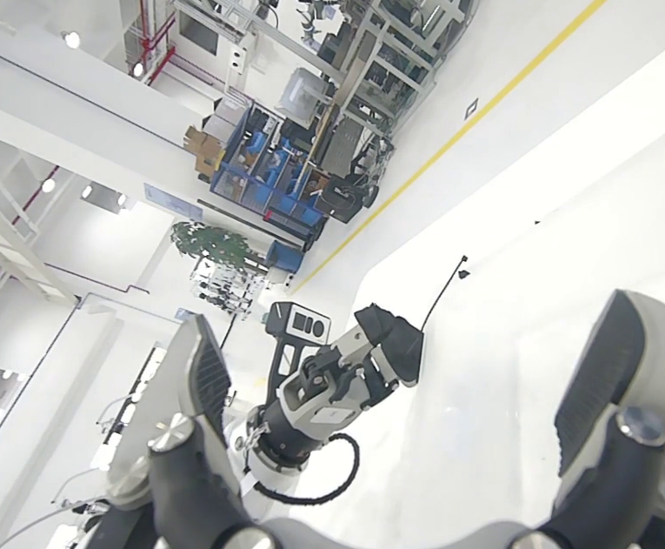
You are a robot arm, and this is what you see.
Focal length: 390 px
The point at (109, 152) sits 537 centimeters from the camera.
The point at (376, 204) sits 371 centimeters from the camera.
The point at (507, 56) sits 232 centimeters from the camera.
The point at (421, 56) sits 388 centimeters from the camera.
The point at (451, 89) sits 307 centimeters from the camera.
